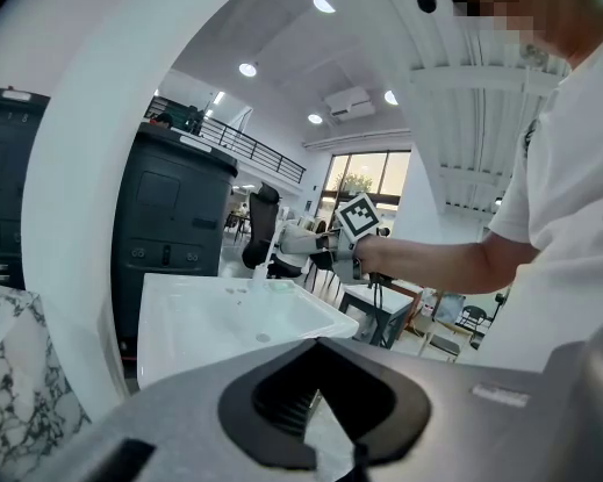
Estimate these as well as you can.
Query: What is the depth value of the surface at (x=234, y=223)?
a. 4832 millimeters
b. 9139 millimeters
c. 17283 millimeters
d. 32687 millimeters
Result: a.
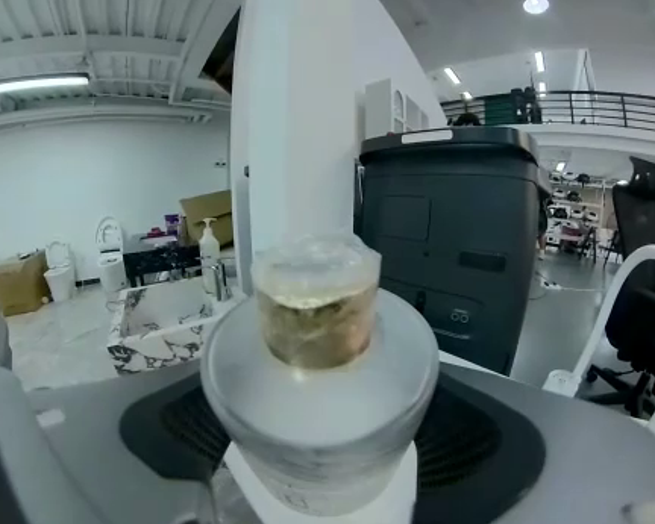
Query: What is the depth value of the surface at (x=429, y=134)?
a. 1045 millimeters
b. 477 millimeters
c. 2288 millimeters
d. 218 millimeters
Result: b.
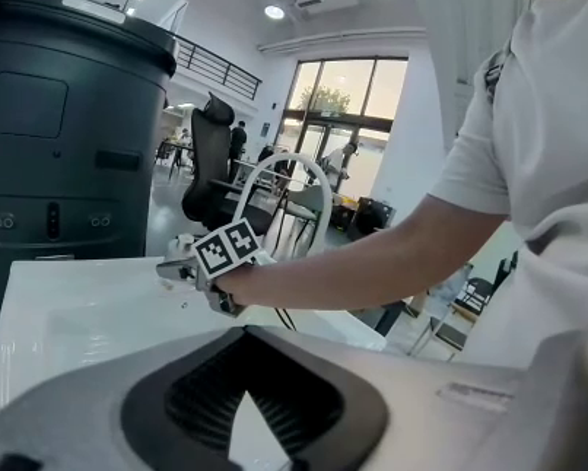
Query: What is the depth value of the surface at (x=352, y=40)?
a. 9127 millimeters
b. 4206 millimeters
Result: b.
